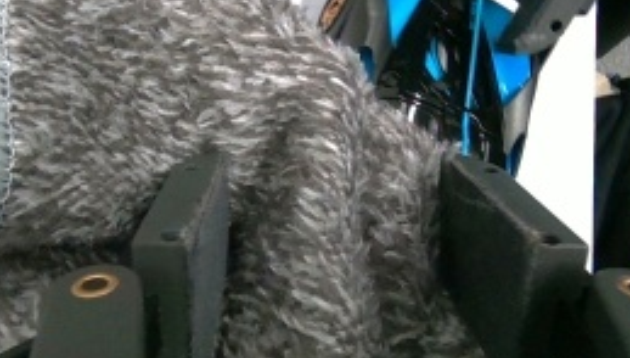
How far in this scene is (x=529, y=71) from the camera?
0.146 m

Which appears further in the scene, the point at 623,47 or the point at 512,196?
the point at 623,47

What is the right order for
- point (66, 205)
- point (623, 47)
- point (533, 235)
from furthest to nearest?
point (623, 47) → point (66, 205) → point (533, 235)

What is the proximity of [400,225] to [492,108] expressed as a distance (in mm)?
64

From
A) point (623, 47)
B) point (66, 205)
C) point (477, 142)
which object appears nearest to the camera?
point (66, 205)

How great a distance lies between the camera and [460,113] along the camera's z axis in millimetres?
142

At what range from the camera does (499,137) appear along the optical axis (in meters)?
0.143

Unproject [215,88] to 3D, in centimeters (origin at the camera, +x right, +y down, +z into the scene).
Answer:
(-2.0, -1.8, 10.6)

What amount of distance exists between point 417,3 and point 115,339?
11.9cm

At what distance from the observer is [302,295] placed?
0.278 feet

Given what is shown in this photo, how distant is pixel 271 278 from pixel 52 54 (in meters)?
0.063

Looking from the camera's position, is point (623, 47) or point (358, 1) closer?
point (358, 1)

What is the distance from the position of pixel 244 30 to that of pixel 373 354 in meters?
0.060

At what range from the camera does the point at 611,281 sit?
6.8 centimetres

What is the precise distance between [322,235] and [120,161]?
3.8 cm

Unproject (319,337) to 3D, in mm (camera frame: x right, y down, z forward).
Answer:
(1, 25, 83)

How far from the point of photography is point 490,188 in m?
0.086

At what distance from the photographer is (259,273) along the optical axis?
90 millimetres

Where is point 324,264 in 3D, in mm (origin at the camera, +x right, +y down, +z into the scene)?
(1, 13, 85)

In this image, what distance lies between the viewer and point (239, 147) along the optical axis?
102mm

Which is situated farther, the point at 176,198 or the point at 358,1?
the point at 358,1

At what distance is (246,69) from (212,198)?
0.032 metres

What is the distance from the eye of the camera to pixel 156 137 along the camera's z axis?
95 millimetres
